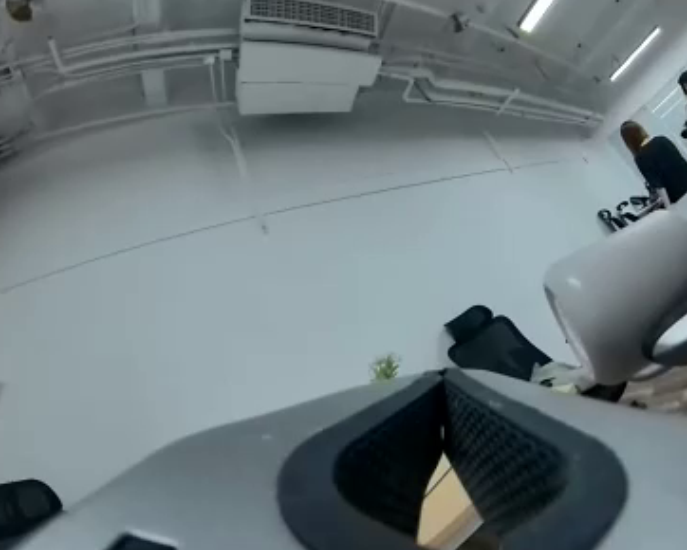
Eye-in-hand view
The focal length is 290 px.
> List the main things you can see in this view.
A gripper with dark textured fingers, a white robot part, black chairs, a small green plant, a person, a wall-mounted or ceiling unit with a vent, pipes and lights are in view.
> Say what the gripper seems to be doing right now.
Not clear; its fingertips look closed together
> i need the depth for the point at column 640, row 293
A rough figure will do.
0.1 m
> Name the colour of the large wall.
The large wall is pale grey or white.
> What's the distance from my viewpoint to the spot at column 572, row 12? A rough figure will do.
1.6 m
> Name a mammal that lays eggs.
The platypus is a mammal that lays eggs.
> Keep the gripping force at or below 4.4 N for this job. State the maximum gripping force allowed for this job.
4.4 N
